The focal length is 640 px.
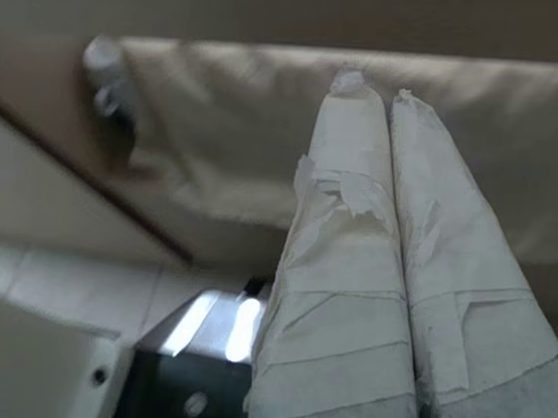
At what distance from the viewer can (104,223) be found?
1.108 m

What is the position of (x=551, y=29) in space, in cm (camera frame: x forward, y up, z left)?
(37.8, 11.1, -16.9)

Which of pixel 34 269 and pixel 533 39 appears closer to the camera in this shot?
pixel 533 39

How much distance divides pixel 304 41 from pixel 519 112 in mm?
319

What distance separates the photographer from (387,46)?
17.28 inches

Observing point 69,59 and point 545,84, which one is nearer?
point 545,84

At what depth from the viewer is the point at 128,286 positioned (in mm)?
1358

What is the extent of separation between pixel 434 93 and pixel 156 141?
40.1 centimetres

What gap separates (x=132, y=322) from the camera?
1336 millimetres

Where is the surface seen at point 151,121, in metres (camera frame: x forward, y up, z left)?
(0.877, 0.120, 0.169)

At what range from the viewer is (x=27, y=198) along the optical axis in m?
1.069

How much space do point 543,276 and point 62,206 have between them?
747mm

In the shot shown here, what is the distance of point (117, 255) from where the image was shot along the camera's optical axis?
1.356 meters

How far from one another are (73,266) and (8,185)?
0.426 meters

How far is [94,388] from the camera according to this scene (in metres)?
0.413

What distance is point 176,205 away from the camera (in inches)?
38.28

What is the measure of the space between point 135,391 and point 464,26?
31.7 centimetres

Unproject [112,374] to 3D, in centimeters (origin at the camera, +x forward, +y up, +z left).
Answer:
(41.5, -10.1, 10.1)

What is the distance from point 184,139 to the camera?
883 mm

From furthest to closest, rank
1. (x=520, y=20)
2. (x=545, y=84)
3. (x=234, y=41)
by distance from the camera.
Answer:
(x=545, y=84), (x=234, y=41), (x=520, y=20)

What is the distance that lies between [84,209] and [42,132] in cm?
25.8

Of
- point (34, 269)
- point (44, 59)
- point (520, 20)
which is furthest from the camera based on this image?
point (34, 269)
